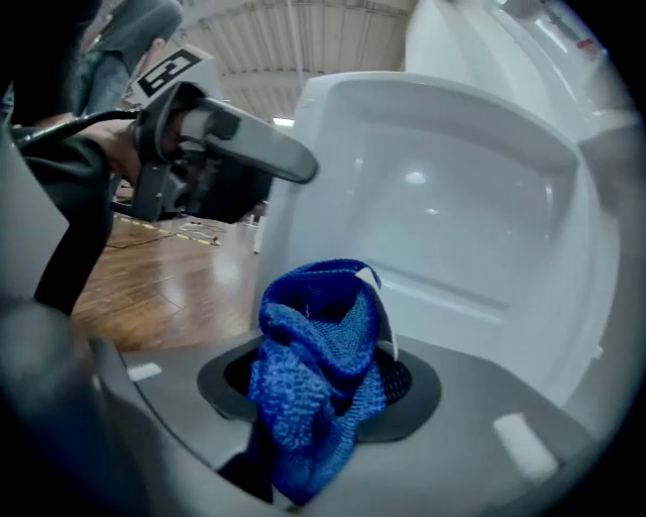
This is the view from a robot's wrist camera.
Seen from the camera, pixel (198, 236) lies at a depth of 105 cm.
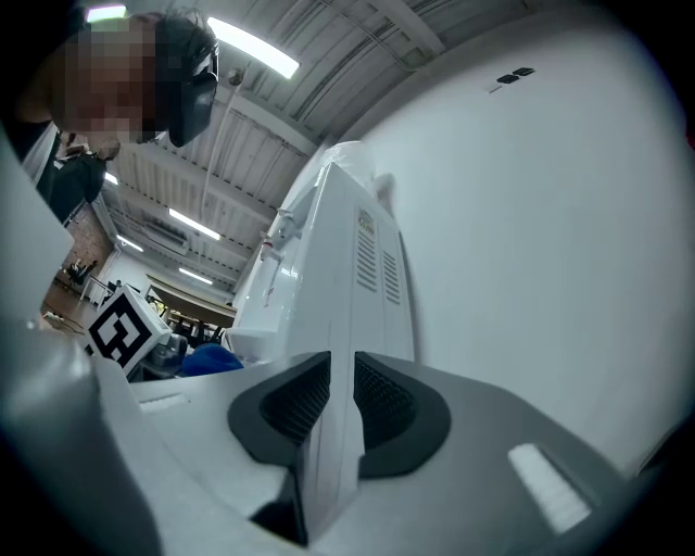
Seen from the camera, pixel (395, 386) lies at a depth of 7 cm.
